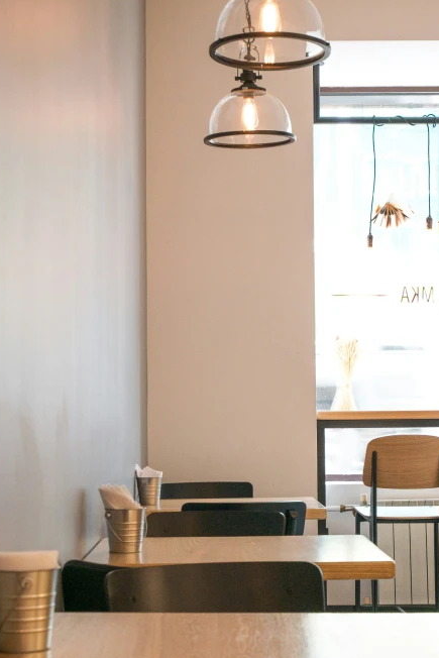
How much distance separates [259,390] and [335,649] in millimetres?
3479

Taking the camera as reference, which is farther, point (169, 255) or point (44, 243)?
point (169, 255)

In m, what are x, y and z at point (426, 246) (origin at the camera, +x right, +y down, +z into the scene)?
(1.35, -0.54, 5.94)

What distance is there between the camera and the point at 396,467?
4.34m

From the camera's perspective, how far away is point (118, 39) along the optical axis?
3473mm

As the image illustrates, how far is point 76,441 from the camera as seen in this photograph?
231 cm

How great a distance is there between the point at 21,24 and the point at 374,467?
10.1 ft

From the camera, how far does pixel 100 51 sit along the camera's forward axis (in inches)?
114

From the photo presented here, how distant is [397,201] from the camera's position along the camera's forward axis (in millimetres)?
5752

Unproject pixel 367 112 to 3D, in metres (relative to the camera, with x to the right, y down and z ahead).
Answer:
(0.94, -1.37, 5.77)

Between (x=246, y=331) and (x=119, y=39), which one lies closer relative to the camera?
(x=119, y=39)

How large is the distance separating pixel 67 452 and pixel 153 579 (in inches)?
20.7

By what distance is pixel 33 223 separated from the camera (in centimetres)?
181

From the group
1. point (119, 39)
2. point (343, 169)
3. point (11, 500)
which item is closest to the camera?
point (11, 500)

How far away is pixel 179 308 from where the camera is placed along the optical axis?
483 cm

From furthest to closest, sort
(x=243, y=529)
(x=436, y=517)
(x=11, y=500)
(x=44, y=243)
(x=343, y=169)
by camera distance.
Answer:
(x=343, y=169) > (x=436, y=517) > (x=243, y=529) > (x=44, y=243) > (x=11, y=500)

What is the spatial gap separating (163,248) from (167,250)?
2cm

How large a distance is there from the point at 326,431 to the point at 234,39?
3.27 metres

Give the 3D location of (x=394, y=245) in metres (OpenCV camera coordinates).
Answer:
(1.14, -0.54, 5.92)

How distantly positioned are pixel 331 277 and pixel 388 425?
1.37m

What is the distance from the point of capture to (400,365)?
5.78 meters

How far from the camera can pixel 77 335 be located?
234cm

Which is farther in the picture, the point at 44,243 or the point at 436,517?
the point at 436,517
